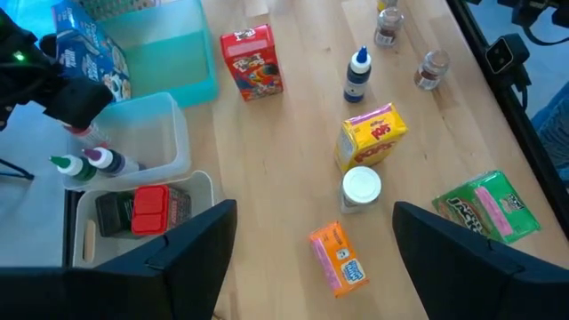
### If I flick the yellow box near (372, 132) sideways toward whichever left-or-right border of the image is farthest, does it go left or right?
left

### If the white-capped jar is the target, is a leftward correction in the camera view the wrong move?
yes

